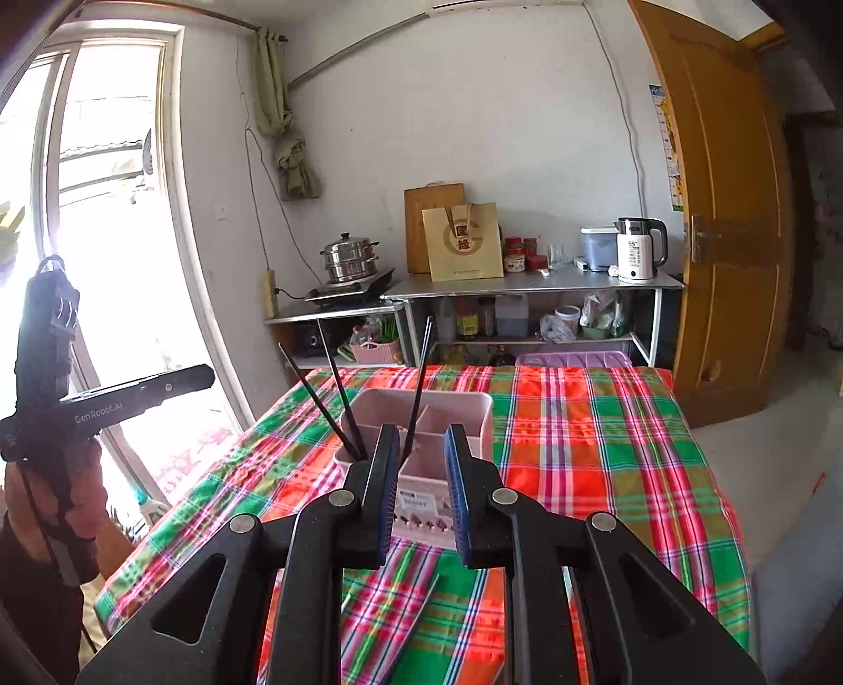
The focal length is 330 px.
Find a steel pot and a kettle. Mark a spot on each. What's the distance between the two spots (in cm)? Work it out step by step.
Steel pot: at (349, 257), depth ≈ 142.6 cm
Kettle: at (636, 262), depth ≈ 94.2 cm
Gap across the image ≈ 110.7 cm
Depth gap = 142.6 - 94.2 = 48.4 cm
Total distance = sqrt(gap across the image^2 + depth gap^2) = sqrt(110.7^2 + 48.4^2) = 120.8 cm
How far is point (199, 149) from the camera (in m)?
0.99
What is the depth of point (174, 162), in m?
0.93
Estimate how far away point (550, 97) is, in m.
1.09
